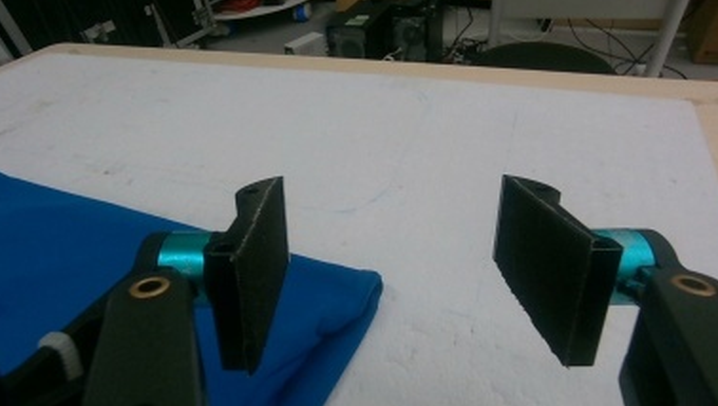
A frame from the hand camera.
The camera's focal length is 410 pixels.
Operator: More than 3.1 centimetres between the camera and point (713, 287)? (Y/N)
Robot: Y
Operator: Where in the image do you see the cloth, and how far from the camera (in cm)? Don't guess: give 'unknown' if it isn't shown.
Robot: (35, 239), 27.3 centimetres
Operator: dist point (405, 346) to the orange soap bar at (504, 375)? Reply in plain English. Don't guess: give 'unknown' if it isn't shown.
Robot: unknown
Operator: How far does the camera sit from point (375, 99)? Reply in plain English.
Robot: Depth: 37.9 centimetres.
